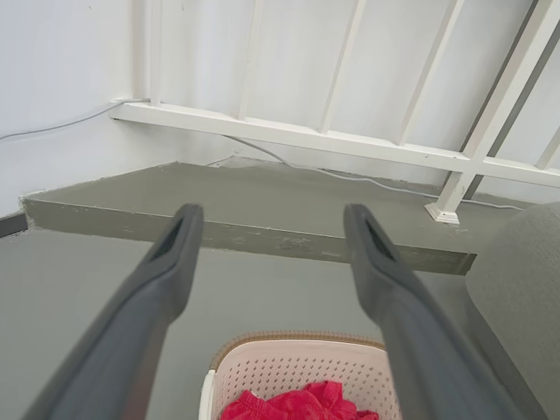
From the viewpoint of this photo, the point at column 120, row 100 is 73.2 cm away.
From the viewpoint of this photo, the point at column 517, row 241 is 60.8 cm away.
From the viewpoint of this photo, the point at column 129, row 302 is 7.4 cm away.
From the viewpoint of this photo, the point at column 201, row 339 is 61.5 cm away.
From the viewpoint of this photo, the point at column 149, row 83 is 73.1 cm away.
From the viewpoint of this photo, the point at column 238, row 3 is 81.9 cm away.
